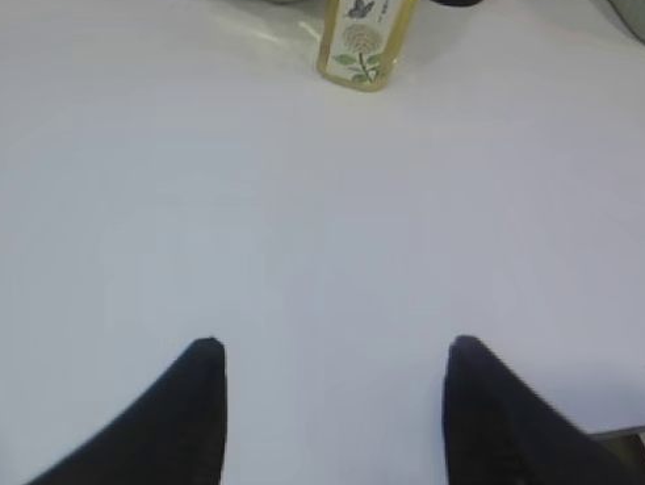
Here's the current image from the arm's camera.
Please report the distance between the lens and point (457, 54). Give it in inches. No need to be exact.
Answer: about 21in
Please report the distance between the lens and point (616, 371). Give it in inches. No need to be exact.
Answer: about 15in
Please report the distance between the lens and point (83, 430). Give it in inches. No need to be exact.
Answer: about 13in
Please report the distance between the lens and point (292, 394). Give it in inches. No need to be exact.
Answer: about 14in
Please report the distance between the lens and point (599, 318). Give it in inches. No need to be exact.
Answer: about 16in
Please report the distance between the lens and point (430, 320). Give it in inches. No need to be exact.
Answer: about 15in
